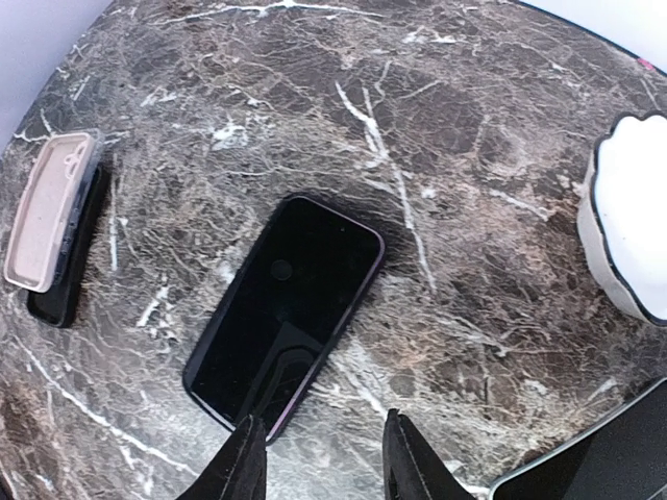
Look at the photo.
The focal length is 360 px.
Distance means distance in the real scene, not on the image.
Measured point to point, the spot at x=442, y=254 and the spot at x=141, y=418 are 238 mm apart.
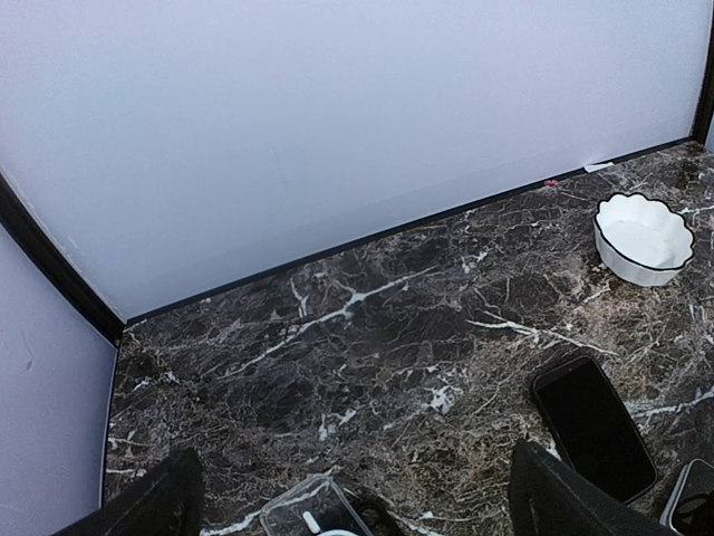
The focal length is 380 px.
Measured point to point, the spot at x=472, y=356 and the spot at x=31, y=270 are 567 mm apart.
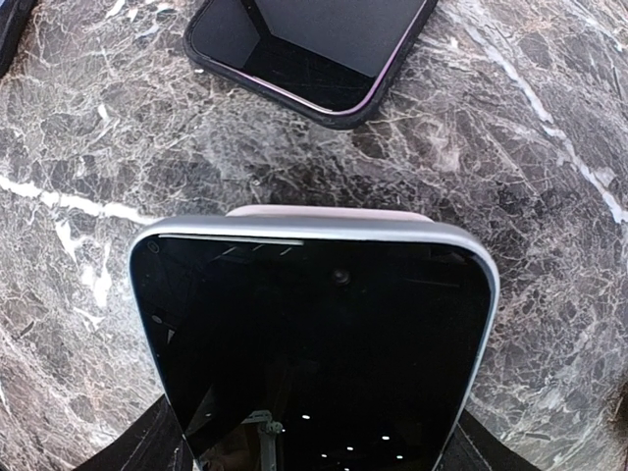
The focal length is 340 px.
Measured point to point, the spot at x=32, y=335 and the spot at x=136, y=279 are 118 mm apart.
